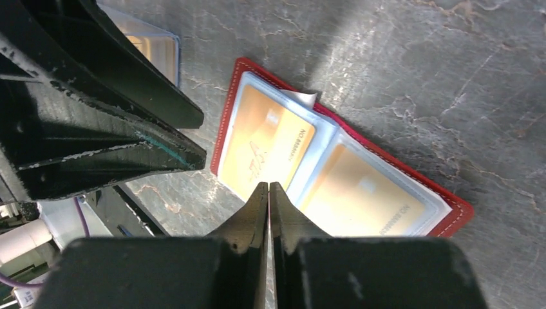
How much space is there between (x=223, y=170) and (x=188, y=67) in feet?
0.284

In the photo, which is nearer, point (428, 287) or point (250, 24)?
point (428, 287)

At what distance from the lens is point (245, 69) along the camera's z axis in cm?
18.3

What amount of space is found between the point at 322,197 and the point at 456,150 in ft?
0.240

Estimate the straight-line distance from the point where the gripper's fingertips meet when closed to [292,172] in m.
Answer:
0.032

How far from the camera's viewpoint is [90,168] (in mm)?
137

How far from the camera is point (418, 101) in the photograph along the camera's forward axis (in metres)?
0.130

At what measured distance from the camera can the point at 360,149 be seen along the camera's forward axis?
0.147 metres

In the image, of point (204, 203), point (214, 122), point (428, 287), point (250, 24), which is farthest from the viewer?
point (204, 203)

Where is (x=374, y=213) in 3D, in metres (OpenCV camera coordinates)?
(0.055, 0.031, 0.149)

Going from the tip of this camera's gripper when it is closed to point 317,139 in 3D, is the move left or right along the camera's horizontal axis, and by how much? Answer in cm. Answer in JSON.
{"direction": "right", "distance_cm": 2.7}

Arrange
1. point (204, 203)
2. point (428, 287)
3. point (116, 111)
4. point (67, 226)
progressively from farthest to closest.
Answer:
1. point (67, 226)
2. point (204, 203)
3. point (116, 111)
4. point (428, 287)

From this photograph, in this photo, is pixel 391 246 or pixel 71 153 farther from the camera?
pixel 71 153

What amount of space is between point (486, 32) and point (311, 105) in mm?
82

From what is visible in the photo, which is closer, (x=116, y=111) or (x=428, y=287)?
(x=428, y=287)

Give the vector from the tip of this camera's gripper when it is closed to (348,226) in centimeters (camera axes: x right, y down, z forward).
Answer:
(4.6, 2.4, 1.2)

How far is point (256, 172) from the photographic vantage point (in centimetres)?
19.9

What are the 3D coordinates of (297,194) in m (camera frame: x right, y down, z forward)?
(0.017, 0.025, 0.181)

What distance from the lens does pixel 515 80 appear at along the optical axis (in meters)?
0.108

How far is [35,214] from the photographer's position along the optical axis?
86.7cm

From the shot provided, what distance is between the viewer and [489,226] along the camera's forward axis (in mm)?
130

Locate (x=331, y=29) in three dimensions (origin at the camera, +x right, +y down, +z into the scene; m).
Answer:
(0.031, -0.066, 0.144)

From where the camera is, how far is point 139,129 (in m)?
0.127

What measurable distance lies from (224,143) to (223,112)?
0.023m

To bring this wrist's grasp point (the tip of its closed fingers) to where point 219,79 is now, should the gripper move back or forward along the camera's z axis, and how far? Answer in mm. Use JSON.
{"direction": "forward", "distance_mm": 55}

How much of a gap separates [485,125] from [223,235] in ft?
0.387

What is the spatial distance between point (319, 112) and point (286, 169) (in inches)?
1.70
